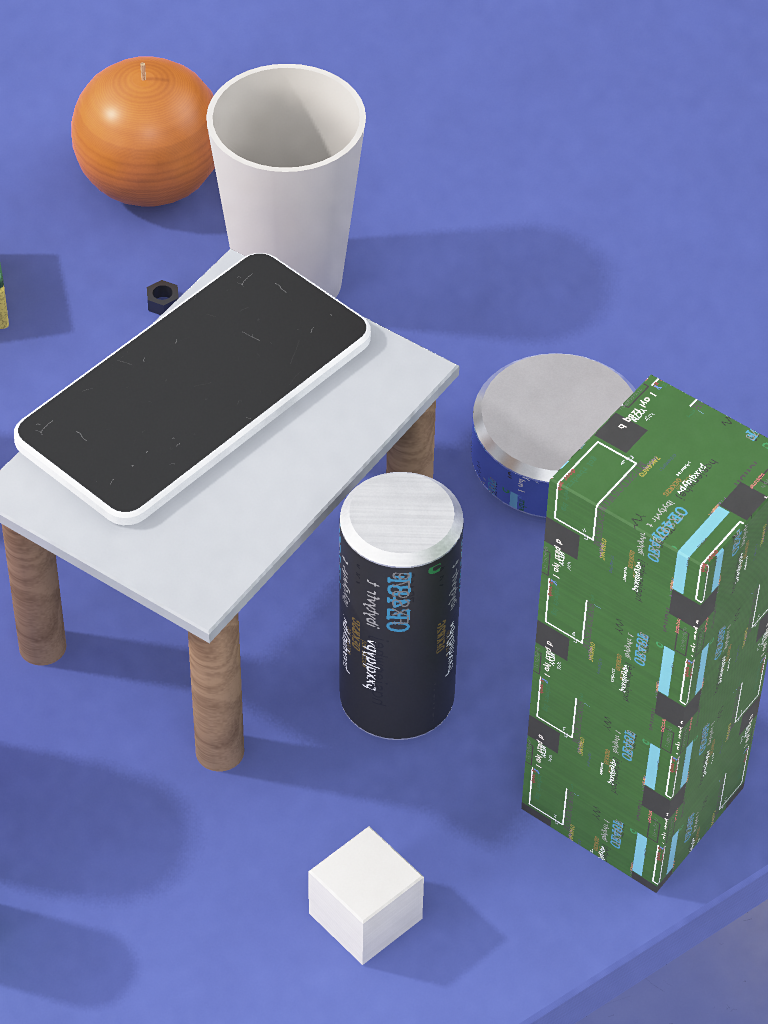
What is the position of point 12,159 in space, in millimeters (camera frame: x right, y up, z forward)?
(-202, 191, 1568)

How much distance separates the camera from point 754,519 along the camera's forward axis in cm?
111.7

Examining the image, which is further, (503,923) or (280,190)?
(280,190)

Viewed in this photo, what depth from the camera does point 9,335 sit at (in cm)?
148.4

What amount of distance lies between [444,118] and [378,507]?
418 mm

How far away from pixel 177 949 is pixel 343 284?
40.9cm

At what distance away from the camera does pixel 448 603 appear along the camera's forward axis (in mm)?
1258

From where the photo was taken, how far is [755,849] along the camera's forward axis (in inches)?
50.67

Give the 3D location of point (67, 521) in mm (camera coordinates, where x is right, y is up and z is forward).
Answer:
(-137, -4, 1251)

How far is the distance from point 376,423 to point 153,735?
178 millimetres

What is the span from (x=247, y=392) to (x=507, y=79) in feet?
1.305

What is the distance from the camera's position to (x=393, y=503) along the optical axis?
1.239m

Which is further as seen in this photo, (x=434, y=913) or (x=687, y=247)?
(x=687, y=247)

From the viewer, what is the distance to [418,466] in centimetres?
133.9

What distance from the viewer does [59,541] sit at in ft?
4.080

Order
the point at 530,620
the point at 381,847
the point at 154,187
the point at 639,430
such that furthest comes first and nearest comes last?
1. the point at 154,187
2. the point at 530,620
3. the point at 381,847
4. the point at 639,430

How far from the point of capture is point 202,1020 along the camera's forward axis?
1228mm
